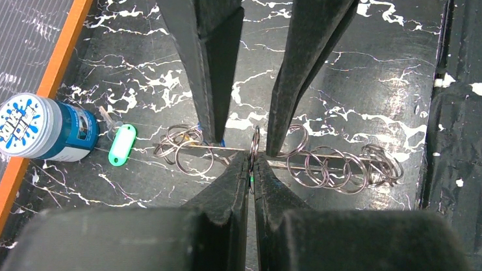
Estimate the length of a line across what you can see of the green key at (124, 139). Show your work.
True size ≈ 4.9 cm
Endpoints: (114, 165), (130, 125)
Apparent size = √((130 - 114)² + (165 - 125)²) = 43 px
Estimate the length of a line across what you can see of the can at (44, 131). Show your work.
True size ≈ 6.2 cm
Endpoints: (42, 159), (48, 98)
Apparent size = √((48 - 42)² + (159 - 98)²) = 61 px
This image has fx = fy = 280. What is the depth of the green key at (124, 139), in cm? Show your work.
Depth = focal length × true size / apparent size = 280 × 4.9 / 43 = 31.9 cm
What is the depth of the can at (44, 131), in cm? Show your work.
Depth = focal length × true size / apparent size = 280 × 6.2 / 61 = 28.5 cm
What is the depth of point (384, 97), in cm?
27.3
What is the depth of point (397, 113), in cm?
26.8
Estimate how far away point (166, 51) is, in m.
0.34
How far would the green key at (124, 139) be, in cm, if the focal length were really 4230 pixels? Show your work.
Depth = focal length × true size / apparent size = 4230 × 4.9 / 43 = 482.0 cm
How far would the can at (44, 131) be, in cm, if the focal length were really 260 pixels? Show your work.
Depth = focal length × true size / apparent size = 260 × 6.2 / 61 = 26.4 cm
